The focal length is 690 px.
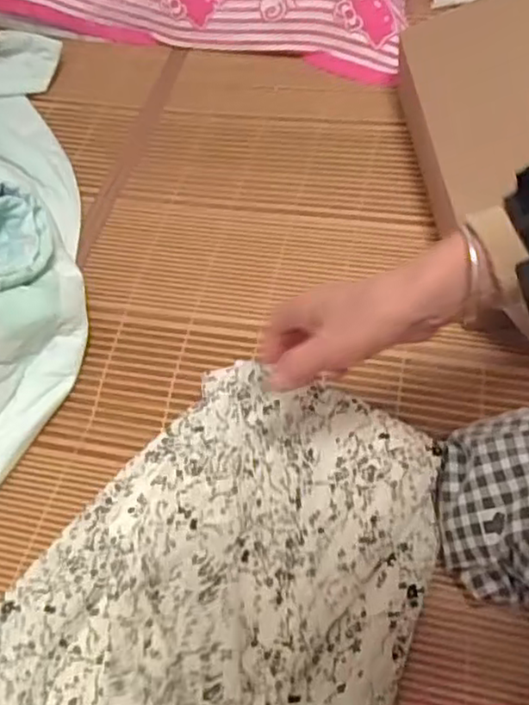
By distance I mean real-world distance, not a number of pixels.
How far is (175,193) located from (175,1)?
310 millimetres

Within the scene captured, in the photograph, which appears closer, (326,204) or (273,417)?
(273,417)

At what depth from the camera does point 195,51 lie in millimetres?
922

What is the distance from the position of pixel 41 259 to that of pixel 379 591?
423mm

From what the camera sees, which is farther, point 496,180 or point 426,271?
point 496,180

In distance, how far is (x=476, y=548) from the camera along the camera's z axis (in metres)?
0.510

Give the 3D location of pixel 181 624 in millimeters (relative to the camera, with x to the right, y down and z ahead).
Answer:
(-57, 187, 487)

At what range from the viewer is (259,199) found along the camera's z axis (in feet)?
2.554

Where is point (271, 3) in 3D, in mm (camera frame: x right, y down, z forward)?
(10, -460, 884)

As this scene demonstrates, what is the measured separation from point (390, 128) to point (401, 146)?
0.107 feet

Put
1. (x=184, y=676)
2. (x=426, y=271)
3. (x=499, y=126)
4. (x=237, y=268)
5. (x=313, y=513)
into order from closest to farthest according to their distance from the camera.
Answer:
(x=426, y=271) → (x=184, y=676) → (x=313, y=513) → (x=237, y=268) → (x=499, y=126)

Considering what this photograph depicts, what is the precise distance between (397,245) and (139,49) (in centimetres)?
48.5

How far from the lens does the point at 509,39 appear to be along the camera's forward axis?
0.782 meters

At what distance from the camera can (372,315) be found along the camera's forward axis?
0.407 meters

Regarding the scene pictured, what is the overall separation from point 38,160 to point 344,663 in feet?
2.075

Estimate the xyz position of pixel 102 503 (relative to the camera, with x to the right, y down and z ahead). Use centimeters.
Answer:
(-13.6, 12.4, 58.5)

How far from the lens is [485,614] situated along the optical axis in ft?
1.733

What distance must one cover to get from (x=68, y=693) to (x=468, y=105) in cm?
76.6

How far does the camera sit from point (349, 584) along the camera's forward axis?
1.668 ft

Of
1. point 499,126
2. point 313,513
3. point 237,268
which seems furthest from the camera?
point 499,126

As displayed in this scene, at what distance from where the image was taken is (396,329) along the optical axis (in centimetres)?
40.9

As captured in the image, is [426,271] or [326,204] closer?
[426,271]

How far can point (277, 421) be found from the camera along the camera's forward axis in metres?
0.556
